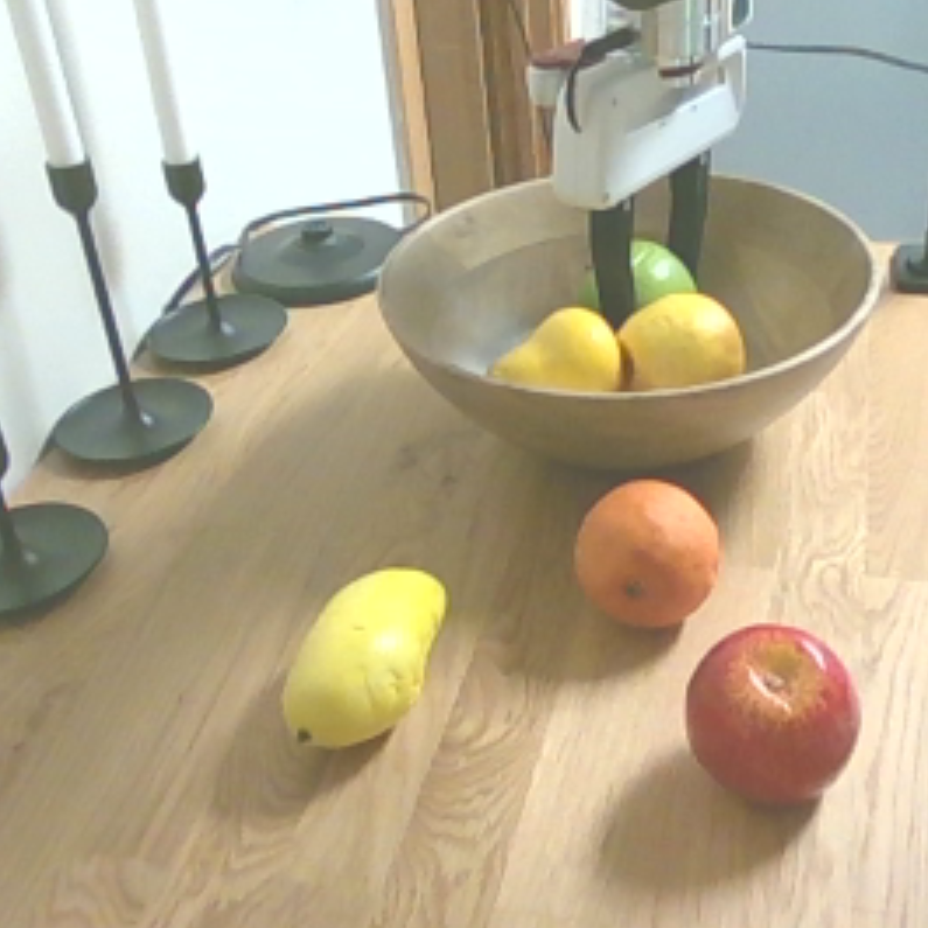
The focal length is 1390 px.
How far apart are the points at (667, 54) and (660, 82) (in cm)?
2.3
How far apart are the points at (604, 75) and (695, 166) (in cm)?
14.7
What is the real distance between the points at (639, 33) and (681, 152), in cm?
9.6
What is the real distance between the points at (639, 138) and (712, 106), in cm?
10.0
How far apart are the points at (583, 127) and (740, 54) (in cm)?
17.8
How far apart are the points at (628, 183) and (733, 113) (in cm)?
14.5
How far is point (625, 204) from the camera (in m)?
0.852
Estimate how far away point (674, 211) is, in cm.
95.0
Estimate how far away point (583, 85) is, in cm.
79.4
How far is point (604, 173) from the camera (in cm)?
80.7
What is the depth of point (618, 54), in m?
0.822
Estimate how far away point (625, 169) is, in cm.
82.8
